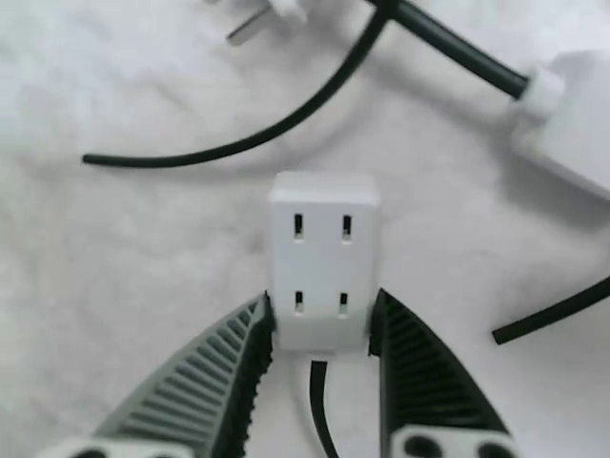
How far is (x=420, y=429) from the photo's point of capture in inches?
2.82

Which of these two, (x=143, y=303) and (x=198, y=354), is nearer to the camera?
(x=198, y=354)

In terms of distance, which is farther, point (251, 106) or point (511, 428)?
point (511, 428)

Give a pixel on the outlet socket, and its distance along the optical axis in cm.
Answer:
(322,229), 10.3 cm

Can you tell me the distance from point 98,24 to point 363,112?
0.079 metres

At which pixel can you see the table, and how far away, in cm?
[115,286], 15.0 cm

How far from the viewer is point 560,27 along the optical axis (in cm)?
11.4

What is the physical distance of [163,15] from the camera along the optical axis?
12.0 cm

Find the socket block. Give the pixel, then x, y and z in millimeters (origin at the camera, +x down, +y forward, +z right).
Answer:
[322, 258], at (7, 106, 4)

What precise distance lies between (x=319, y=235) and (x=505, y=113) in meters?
0.066

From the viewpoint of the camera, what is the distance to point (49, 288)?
0.499 feet

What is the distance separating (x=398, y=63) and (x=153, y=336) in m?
0.122

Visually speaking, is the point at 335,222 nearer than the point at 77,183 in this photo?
Yes

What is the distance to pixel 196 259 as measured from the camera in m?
0.144

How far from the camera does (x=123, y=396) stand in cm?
16.5

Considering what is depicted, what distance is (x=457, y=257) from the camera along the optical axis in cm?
13.7

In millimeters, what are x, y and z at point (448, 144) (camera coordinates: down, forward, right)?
(-25, 126, 41)

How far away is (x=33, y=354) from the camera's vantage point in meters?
0.162

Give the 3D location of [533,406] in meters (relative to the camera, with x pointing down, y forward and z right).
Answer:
(0.063, 0.154, 0.081)

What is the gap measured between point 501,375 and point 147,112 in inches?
5.74
